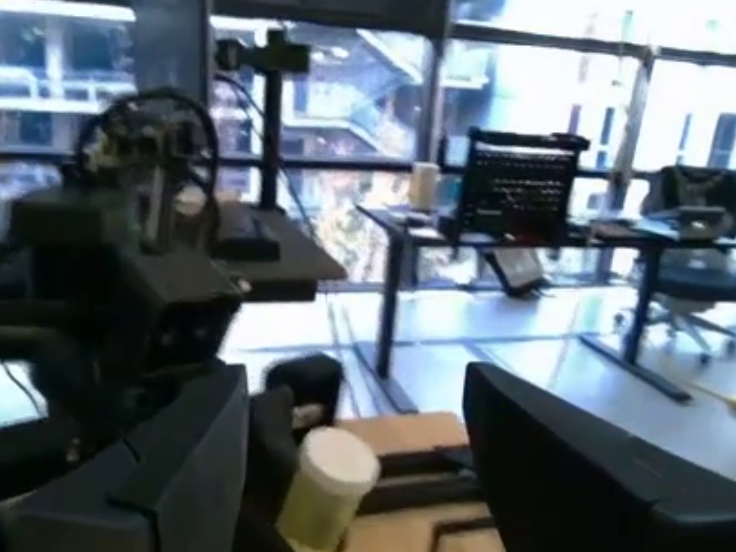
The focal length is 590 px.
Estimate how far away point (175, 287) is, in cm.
26.6
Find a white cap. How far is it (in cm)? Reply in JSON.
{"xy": [337, 456], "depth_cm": 22.3}
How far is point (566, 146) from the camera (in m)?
2.197
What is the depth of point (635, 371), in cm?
299.3
